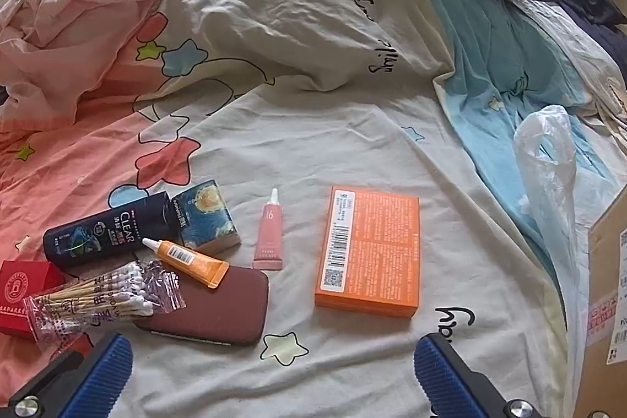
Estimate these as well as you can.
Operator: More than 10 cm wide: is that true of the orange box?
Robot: no
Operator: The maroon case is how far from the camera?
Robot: That's 24.0 cm.
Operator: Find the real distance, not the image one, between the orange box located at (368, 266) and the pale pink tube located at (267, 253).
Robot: I'd say 8.2 cm.
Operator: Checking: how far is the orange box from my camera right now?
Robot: 23.8 cm from the camera.
